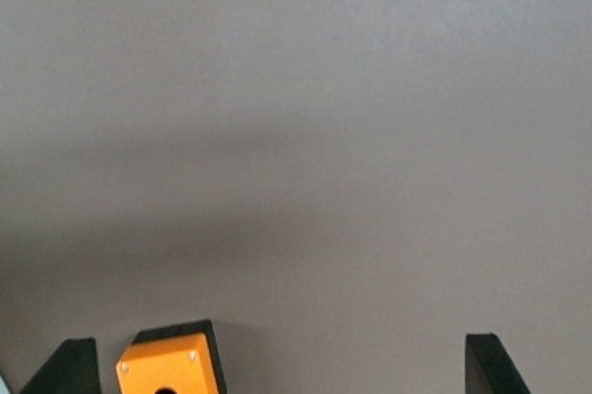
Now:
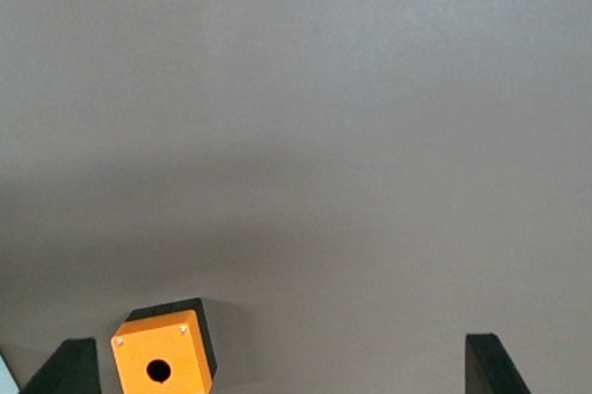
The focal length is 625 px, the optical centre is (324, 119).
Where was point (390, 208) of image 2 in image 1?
[413, 228]
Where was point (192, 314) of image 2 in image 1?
[202, 338]
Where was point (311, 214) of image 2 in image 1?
[329, 234]
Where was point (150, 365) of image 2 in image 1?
[157, 393]
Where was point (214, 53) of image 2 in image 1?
[229, 62]
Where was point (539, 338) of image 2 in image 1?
[568, 368]
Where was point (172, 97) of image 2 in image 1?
[184, 107]
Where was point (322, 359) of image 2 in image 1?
[338, 386]
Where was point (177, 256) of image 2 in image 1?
[187, 275]
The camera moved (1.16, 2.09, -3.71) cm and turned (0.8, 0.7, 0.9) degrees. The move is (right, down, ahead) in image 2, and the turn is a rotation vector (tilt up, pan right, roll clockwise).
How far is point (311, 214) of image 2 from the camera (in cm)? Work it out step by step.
In image 1: (329, 234)
Lens distortion: small
Corrected for the turn = (329, 234) rotated by (-0.8, -0.7, -0.9) degrees = (323, 243)
Shift in y = 243 − 214 = 29 px
Pixels from centre = 243 − 119 = 124 px
Depth = (focal length × move down − pixels from centre × move ahead) ÷ shift = (625 × 2.09 − 124 × (-3.71)) ÷ 29 = (1306.25 − (-460.04)) ÷ 29 = 1766.29 ÷ 29 = 60.9 cm
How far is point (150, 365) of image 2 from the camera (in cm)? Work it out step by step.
In image 1: (157, 393)
Lens distortion: small
Corrected for the turn = (157, 393) rotated by (-0.8, -0.7, -0.9) degrees = (152, 407)
Shift in y = 407 − 365 = 42 px
Pixels from centre = 407 − 119 = 288 px
Depth = (focal length × move down − pixels from centre × move ahead) ÷ shift = (625 × 2.09 − 288 × (-3.71)) ÷ 42 = (1306.25 − (-1068.48)) ÷ 42 = 2374.73 ÷ 42 = 56.5 cm
